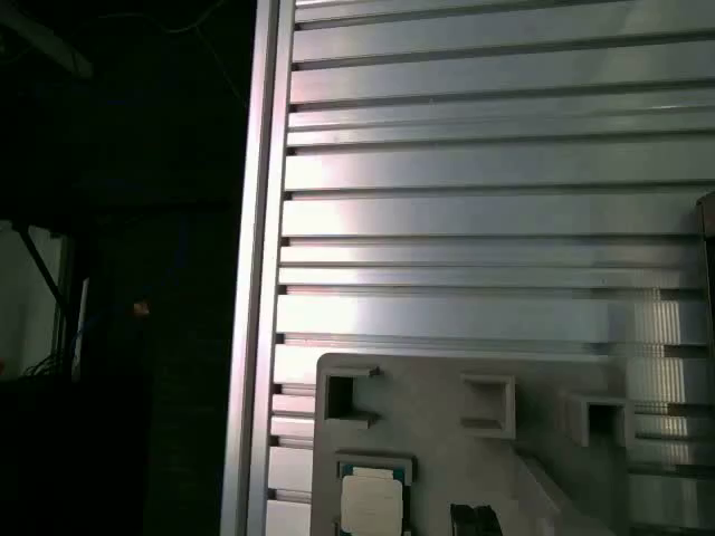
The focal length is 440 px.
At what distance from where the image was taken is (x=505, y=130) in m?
0.340

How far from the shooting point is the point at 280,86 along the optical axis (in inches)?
14.20

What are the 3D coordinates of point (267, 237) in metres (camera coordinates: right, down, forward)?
(-0.072, -0.030, 0.350)

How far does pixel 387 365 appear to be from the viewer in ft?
1.085

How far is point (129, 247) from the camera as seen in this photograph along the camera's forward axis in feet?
4.404

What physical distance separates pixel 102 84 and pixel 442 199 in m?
1.482

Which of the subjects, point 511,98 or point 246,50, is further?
point 246,50

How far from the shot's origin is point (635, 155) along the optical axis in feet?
1.095

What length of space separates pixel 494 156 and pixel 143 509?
4.745 ft

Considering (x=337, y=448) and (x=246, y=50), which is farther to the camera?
(x=246, y=50)

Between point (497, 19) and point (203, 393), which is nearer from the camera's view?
point (497, 19)

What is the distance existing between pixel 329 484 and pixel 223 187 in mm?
1182

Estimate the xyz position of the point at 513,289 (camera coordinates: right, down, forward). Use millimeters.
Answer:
(117, 11, 335)

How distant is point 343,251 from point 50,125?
150.9cm

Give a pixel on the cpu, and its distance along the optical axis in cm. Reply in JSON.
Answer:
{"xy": [372, 503], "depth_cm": 32.4}

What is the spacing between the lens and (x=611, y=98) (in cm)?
33.8

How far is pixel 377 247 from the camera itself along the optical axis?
338 millimetres

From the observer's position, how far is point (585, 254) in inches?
13.18
